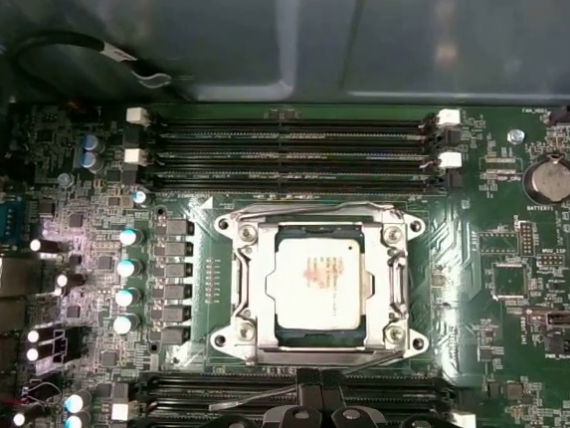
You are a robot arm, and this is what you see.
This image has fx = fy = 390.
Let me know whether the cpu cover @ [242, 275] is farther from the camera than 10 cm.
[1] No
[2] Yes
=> [2] Yes
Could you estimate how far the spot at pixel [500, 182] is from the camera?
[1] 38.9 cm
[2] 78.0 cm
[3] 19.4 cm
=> [3] 19.4 cm
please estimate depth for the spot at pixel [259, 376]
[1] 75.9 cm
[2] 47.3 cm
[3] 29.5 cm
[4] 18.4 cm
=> [4] 18.4 cm
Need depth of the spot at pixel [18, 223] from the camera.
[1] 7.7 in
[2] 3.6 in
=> [1] 7.7 in
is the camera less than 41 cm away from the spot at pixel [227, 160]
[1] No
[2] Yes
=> [2] Yes
